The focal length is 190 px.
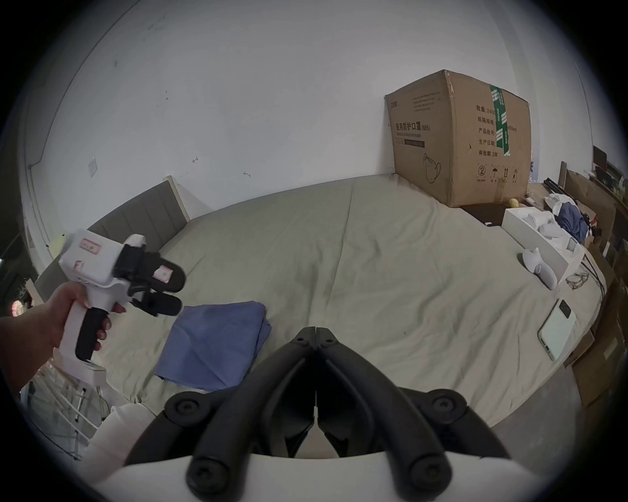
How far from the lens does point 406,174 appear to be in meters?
0.88

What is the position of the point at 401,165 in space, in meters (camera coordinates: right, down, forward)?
(0.503, -0.496, 0.922)

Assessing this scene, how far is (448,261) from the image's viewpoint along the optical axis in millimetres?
346

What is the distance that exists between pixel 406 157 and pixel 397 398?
1051mm

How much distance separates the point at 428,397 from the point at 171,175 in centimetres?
159.3

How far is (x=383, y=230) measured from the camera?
0.50m

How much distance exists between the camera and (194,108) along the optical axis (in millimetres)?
791

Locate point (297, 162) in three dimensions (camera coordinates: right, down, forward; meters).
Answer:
(-0.096, -0.540, 1.043)

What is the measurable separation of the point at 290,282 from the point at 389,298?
8.21 inches

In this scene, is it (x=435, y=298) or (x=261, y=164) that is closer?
(x=435, y=298)

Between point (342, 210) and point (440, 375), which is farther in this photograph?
point (342, 210)

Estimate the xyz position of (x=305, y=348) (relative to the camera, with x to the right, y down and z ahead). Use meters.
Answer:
(-0.004, 0.048, 0.084)

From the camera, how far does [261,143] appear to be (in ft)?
3.19

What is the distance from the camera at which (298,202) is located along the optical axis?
85.4 centimetres

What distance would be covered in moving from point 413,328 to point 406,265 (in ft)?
0.51

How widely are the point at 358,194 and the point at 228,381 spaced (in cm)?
79.5

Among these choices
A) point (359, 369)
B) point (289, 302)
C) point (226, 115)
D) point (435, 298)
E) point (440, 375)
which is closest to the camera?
point (359, 369)

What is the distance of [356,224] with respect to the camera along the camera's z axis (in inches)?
21.91

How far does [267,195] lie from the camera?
3.679 ft

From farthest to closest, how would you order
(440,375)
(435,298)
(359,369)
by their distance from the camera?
1. (435,298)
2. (440,375)
3. (359,369)

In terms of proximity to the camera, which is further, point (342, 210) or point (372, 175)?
point (372, 175)

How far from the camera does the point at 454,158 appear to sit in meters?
0.46

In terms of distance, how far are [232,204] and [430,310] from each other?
1269 millimetres
